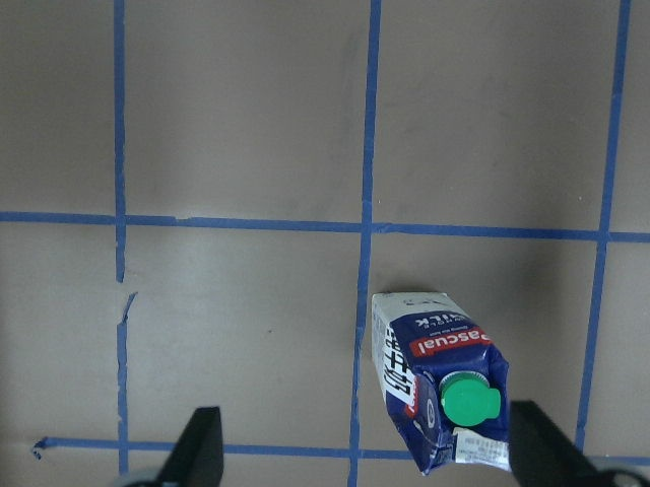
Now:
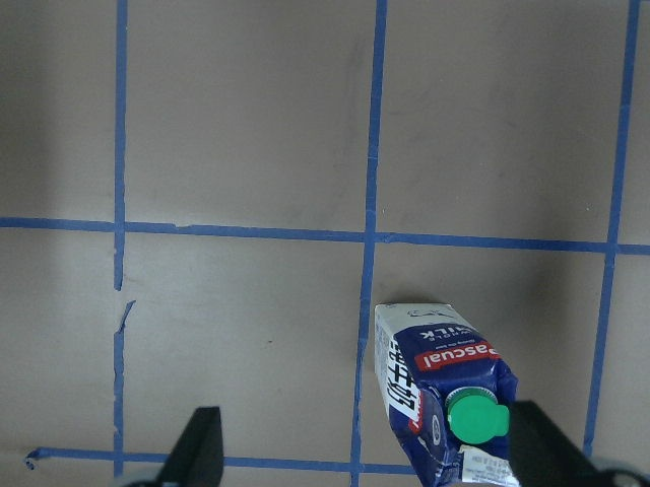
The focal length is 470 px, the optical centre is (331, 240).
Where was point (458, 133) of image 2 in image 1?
[452, 124]
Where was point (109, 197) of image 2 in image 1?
[109, 191]
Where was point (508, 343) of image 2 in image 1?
[502, 331]
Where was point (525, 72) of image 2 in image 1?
[518, 63]
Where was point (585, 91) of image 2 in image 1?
[577, 82]
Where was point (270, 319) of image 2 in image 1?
[269, 309]
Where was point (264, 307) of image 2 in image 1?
[263, 298]
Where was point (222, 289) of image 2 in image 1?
[222, 280]
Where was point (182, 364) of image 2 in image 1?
[184, 354]
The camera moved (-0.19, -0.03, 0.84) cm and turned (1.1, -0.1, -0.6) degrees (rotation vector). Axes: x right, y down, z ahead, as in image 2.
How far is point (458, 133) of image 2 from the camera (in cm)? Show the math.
In image 1: (452, 124)
Lens distortion: small
Without the rotation = (452, 124) rotated by (-1.1, 0.1, 0.6) degrees = (453, 135)
Shift in x = 453 - 458 = -5 px, too small to triangulate
Depth ≈ 45.0 cm
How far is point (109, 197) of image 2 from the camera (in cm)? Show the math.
In image 1: (109, 191)
Lens distortion: small
Without the rotation = (109, 191) rotated by (-1.1, 0.1, 0.6) degrees = (111, 198)
Shift in x = 111 - 109 = 2 px, too small to triangulate
Depth ≈ 45.6 cm
